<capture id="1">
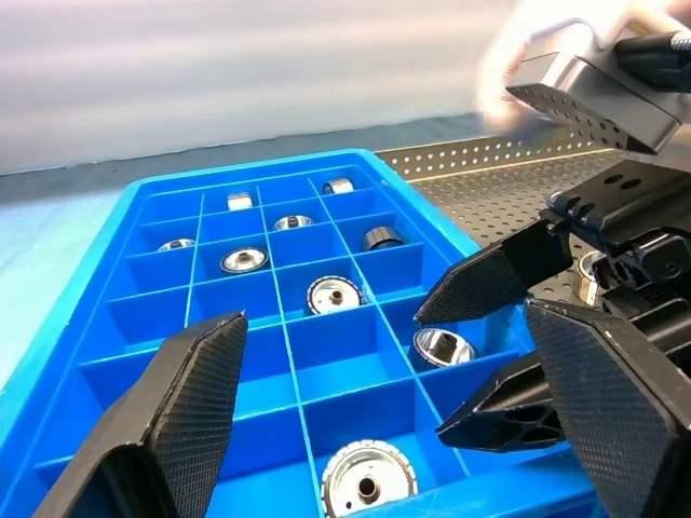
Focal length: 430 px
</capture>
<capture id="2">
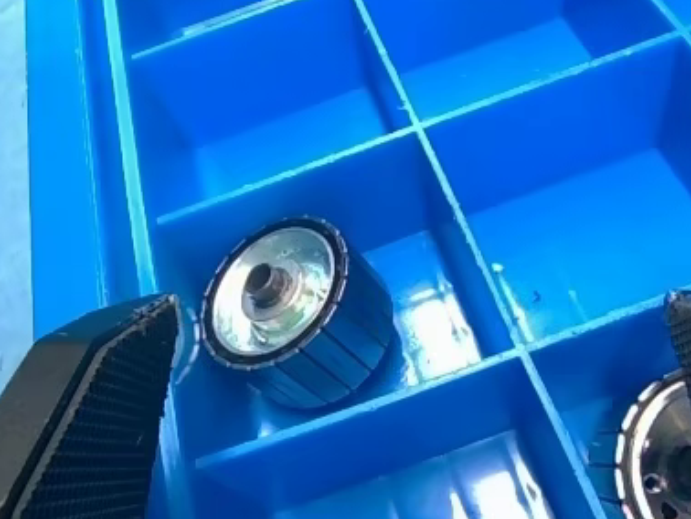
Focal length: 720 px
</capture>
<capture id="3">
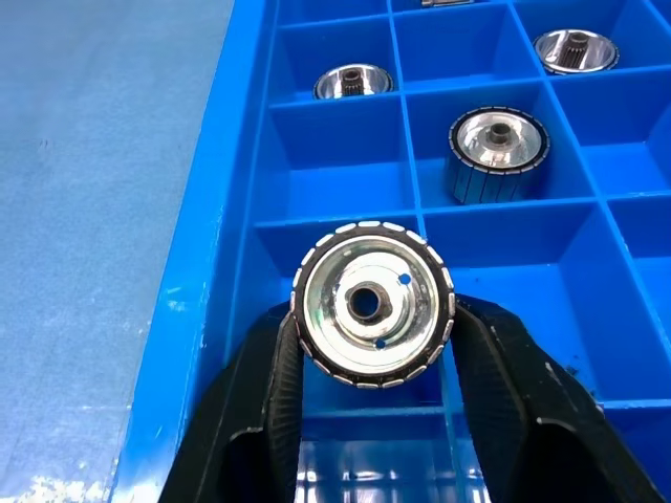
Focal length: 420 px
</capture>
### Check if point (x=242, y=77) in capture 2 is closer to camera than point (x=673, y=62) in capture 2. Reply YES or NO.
NO

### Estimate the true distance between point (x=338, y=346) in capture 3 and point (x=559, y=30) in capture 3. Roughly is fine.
approximately 187 millimetres

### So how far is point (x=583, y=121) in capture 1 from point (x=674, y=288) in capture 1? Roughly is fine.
approximately 58 millimetres

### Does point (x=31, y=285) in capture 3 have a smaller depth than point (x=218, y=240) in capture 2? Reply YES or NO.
NO

